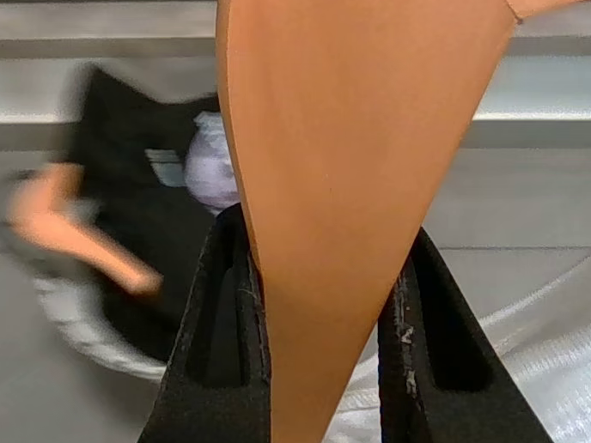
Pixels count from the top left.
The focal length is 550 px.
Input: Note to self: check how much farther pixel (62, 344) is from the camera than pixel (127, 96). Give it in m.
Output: 0.159 m
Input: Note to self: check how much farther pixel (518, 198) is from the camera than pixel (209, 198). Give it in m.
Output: 0.393 m
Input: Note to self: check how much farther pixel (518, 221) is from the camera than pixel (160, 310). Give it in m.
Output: 0.462 m
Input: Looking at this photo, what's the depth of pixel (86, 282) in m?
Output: 0.599 m
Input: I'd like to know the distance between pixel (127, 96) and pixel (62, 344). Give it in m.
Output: 0.415 m
